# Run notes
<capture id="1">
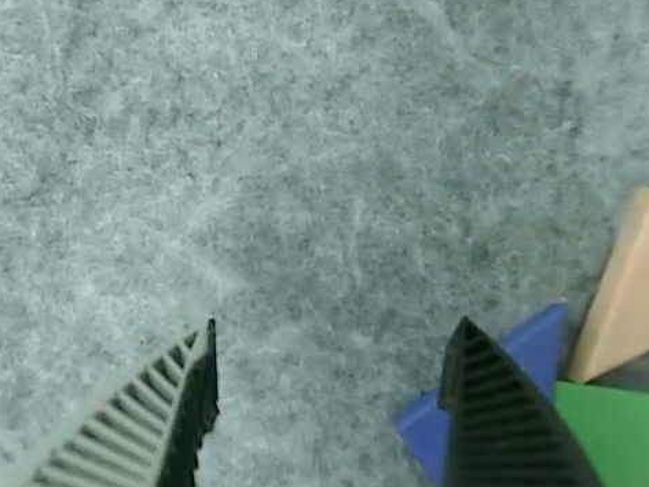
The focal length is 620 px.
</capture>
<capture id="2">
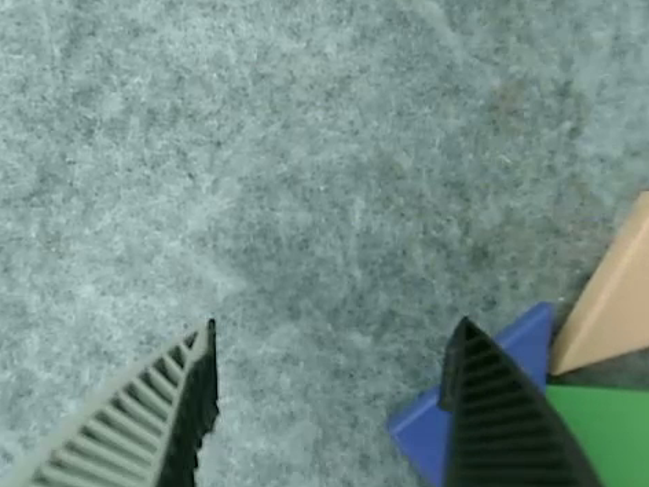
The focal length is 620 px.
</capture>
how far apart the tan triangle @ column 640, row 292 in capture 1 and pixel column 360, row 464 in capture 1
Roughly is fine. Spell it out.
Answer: seventy-seven millimetres
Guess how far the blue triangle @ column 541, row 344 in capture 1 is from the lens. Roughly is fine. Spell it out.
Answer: one hundred forty-four millimetres
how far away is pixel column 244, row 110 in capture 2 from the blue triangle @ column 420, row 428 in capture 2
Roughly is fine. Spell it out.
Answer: eighty-seven millimetres
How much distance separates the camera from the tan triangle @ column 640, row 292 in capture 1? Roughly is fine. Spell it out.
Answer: one hundred forty-nine millimetres
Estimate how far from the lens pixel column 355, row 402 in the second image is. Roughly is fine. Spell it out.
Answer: one hundred fifty-three millimetres
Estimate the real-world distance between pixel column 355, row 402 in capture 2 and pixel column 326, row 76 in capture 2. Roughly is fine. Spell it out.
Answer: eighty-one millimetres
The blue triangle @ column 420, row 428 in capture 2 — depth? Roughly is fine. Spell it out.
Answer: one hundred forty-three millimetres
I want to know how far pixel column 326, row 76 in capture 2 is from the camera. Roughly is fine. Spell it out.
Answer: one hundred fifty-six millimetres
